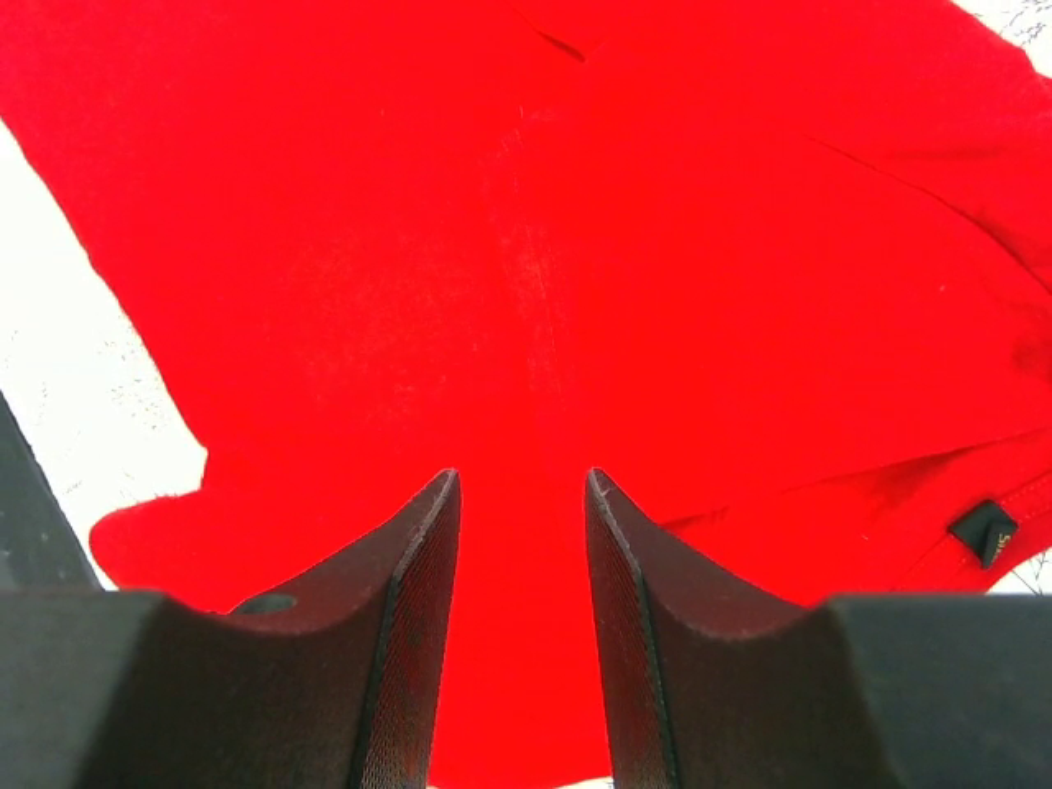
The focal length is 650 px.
The direct distance between the black label at column 985, row 530 and the red cloth at column 495, row 216 works out to 21 cm.
